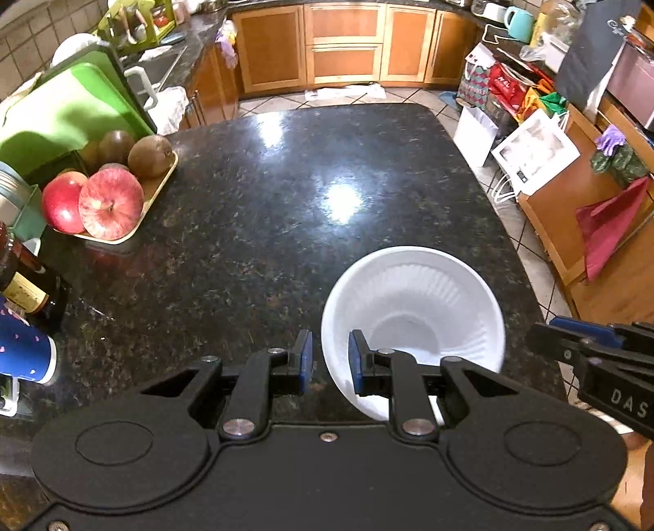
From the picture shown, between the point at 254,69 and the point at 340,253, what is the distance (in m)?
2.366

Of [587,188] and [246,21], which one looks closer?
[587,188]

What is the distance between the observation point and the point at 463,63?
2.076 meters

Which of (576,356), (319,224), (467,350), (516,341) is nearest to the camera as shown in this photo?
(576,356)

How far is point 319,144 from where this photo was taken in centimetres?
37.7

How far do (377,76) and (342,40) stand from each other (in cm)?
48.3

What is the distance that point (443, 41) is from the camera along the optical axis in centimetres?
188.7

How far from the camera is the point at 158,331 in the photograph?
253 mm

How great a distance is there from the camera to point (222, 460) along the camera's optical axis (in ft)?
0.157

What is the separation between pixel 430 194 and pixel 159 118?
0.750 m

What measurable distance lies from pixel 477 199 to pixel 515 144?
1.224m

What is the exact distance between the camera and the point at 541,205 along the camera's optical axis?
1.385 metres

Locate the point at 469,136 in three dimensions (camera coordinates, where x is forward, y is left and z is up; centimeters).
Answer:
(172.2, -91.0, 84.9)

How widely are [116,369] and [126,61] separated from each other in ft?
5.243

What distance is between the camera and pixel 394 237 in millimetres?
305

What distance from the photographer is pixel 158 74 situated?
34.66 inches

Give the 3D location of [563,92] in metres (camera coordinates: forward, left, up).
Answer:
(0.933, -1.097, 0.819)

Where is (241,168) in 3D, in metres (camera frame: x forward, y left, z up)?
(0.355, 0.111, 0.121)

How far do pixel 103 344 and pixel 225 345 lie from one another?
143 millimetres

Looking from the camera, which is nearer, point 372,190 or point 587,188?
point 372,190

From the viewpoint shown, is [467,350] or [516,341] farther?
[516,341]

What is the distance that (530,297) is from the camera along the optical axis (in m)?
0.270

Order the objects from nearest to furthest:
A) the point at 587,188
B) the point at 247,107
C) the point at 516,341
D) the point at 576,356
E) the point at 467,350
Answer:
the point at 576,356, the point at 467,350, the point at 516,341, the point at 587,188, the point at 247,107
